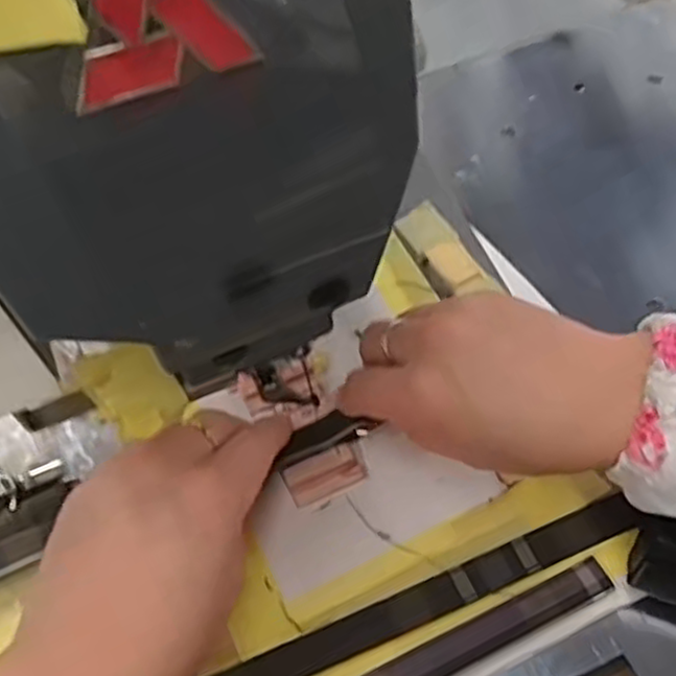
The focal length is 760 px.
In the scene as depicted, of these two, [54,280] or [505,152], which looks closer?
[54,280]

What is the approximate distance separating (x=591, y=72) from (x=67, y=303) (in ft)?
1.29

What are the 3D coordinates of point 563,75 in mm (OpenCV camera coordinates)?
(143, -162, 481)

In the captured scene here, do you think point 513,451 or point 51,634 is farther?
point 513,451

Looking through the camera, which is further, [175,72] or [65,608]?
[65,608]

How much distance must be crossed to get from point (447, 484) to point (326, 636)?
3.21 inches

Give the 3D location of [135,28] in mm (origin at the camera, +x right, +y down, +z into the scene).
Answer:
(-37, -57, 156)

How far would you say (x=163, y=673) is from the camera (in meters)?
0.23

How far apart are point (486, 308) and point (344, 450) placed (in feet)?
0.31

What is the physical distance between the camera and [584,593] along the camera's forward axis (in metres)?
0.27

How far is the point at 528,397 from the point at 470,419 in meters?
0.02

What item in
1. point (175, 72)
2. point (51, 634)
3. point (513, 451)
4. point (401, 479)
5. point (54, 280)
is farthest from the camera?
point (401, 479)

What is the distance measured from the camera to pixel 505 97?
0.46 meters

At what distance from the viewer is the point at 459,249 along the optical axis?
15.34 inches

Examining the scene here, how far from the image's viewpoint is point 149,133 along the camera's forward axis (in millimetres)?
175

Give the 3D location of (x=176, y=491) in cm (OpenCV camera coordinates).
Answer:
(-5.2, 5.1, 25.1)

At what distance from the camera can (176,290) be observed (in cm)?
20.5

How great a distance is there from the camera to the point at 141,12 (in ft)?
0.51

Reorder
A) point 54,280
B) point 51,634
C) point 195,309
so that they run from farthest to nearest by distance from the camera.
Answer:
point 51,634, point 195,309, point 54,280

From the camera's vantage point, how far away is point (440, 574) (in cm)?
28.4

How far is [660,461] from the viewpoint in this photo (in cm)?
23.4

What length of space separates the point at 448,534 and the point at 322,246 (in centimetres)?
14.3

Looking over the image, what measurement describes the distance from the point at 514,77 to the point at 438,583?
0.33 meters
